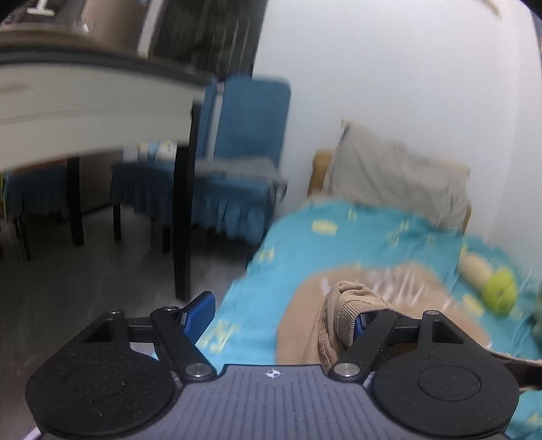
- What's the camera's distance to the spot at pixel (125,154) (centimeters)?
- The spot at pixel (125,154) sits about 148.7 cm away.
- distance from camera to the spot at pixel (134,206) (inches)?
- Approximately 41.8 in.
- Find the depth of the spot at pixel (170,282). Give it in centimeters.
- About 96.0 cm from the camera.
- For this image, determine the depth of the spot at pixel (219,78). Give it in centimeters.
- Estimated at 125.9 cm.
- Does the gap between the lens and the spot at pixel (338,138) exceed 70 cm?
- yep
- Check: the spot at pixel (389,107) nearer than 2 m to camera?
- yep
